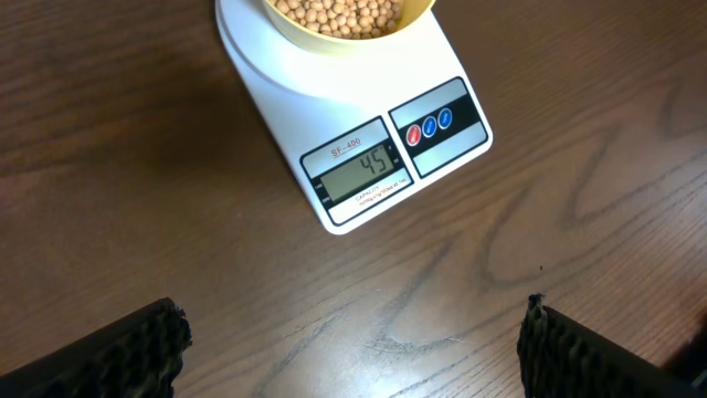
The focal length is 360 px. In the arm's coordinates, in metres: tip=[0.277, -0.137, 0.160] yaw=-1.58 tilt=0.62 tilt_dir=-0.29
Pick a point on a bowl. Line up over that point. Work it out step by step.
Bowl: pixel (317, 43)
Going straight down, the gripper lands at: (309, 277)
Error right in the picture ≈ -0.004 m
Error up in the picture ≈ 0.136 m
Picture right, in the arm's axes = (cos(yaw), sin(yaw)) = (cos(-1.58), sin(-1.58)) = (-0.009, -1.000)
Picture up, in the arm's axes = (-sin(yaw), cos(yaw)) = (1.000, -0.009)
Move = error right × picture right + error up × picture up = -0.004 × (-0.009, -1.000) + 0.136 × (1.000, -0.009) = (0.136, 0.003) m
Target = tip + move = (0.277, -0.137) + (0.136, 0.003) = (0.413, -0.134) m
Length of the move = √(0.136² + 0.003²) = 0.136 m
Already lined up (within 0.02 m)? 0.136 ≥ 0.02, so no
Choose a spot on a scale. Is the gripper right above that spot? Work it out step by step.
Scale: pixel (373, 116)
Going straight down, the gripper lands at: (309, 277)
Error right in the picture ≈ 0.041 m
Error up in the picture ≈ 0.115 m
Picture right, in the arm's axes = (cos(yaw), sin(yaw)) = (cos(-1.58), sin(-1.58)) = (-0.009, -1.000)
Picture up, in the arm's axes = (-sin(yaw), cos(yaw)) = (1.000, -0.009)
Move = error right × picture right + error up × picture up = 0.041 × (-0.009, -1.000) + 0.115 × (1.000, -0.009) = (0.115, -0.042) m
Target = tip + move = (0.277, -0.137) + (0.115, -0.042) = (0.392, -0.179) m
Length of the move = √(0.115² + (-0.042)²) = 0.122 m
Lined up (within 0.02 m)? 0.122 ≥ 0.02, so no
